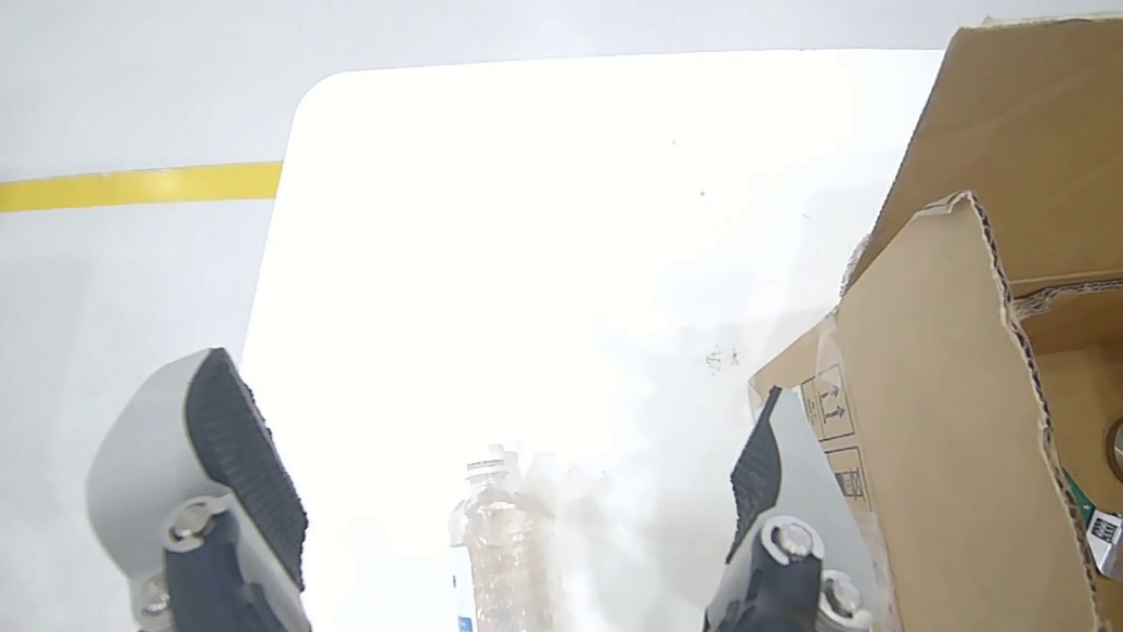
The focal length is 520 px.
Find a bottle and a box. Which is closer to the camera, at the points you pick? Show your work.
Bottle: pixel (516, 631), depth ≈ 35.6 cm
Box: pixel (1031, 293), depth ≈ 26.2 cm
Comparison: 26.2 < 35.6
Answer: box
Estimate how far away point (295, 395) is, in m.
0.44
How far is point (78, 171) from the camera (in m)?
1.36
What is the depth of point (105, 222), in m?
1.30
